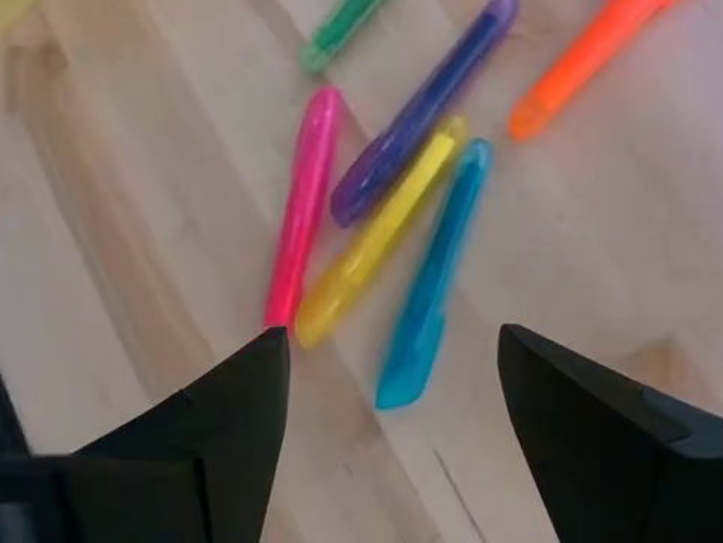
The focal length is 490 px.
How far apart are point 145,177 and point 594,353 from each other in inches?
6.83

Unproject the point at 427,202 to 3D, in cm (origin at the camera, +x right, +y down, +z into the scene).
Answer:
(2.1, -2.2, 16.0)

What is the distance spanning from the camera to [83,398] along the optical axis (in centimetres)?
19.8

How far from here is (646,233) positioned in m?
0.14

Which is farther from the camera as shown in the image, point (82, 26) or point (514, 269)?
point (82, 26)

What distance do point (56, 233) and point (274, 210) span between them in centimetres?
10.2

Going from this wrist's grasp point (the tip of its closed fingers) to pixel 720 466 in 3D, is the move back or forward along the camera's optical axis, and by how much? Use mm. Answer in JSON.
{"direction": "back", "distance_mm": 56}

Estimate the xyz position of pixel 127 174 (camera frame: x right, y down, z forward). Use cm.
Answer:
(-9.5, -3.9, 19.6)

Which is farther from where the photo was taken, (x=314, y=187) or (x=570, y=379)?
(x=314, y=187)

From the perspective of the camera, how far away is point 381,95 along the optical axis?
167 millimetres

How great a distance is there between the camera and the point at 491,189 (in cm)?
15.5

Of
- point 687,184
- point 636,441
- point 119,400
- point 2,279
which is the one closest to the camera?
point 636,441

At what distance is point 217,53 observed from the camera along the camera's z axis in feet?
0.61

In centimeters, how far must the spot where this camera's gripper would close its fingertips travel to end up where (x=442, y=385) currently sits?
5.4

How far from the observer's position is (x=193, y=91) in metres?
0.19

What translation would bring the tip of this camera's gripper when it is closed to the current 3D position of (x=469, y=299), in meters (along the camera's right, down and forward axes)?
(0.025, -0.009, 0.046)

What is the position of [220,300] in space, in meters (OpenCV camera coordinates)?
(-0.052, 0.011, 0.181)

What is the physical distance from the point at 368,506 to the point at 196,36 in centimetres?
18.4

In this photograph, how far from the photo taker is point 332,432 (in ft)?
0.55

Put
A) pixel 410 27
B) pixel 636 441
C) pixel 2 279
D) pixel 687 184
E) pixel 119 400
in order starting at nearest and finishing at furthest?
pixel 636 441 < pixel 687 184 < pixel 410 27 < pixel 119 400 < pixel 2 279

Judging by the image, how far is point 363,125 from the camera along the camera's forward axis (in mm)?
168

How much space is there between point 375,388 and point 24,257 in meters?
0.16

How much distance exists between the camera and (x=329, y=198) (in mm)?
170

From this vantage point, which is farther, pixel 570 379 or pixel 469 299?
pixel 469 299

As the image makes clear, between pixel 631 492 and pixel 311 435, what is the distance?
119mm

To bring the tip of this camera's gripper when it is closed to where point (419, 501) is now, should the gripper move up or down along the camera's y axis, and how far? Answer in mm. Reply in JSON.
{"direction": "down", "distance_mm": 56}

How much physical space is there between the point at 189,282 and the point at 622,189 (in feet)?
0.49
